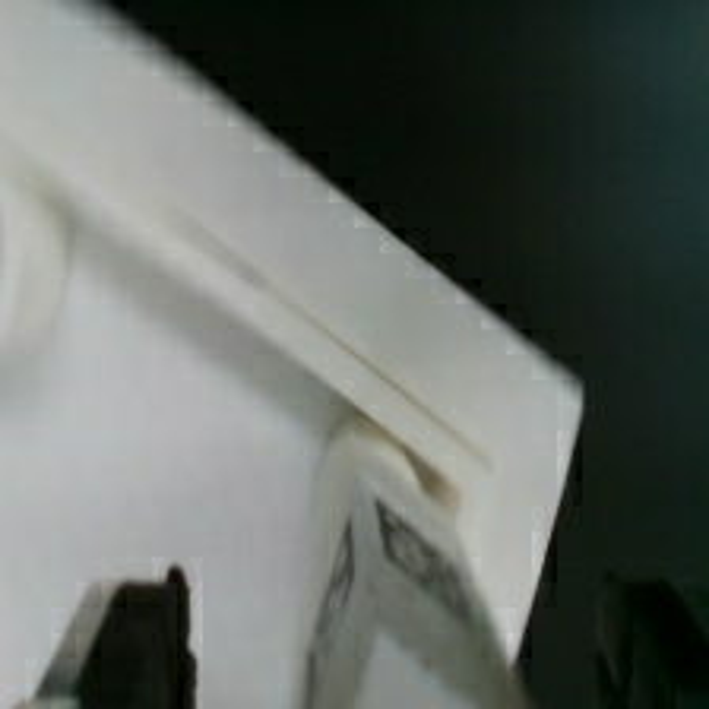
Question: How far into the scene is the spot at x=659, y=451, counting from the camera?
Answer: roughly 6.8 inches

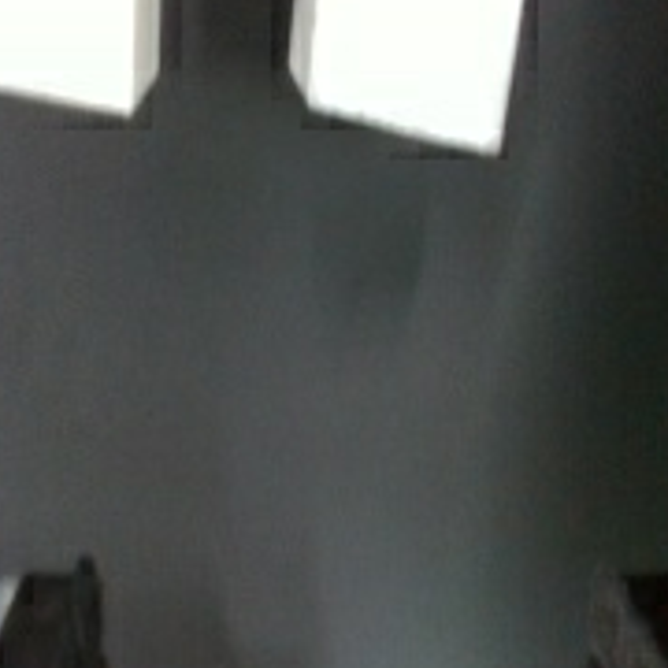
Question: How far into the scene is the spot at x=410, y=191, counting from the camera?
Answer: roughly 4.8 inches

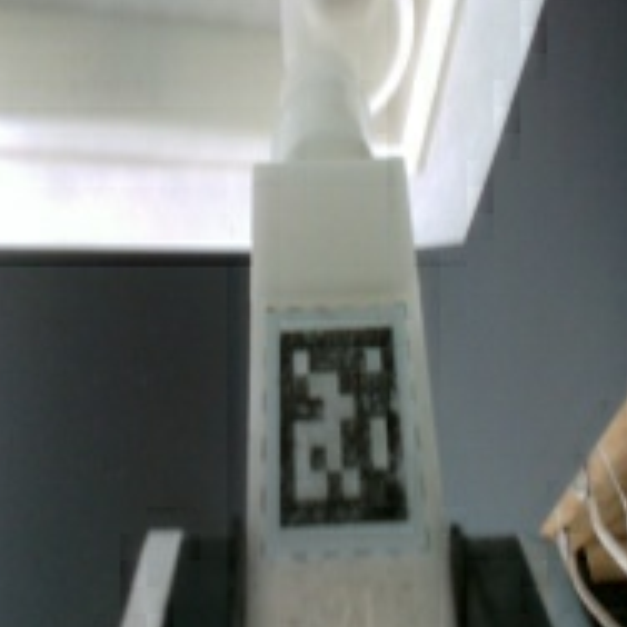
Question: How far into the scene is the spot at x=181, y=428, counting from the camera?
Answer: roughly 10.5 inches

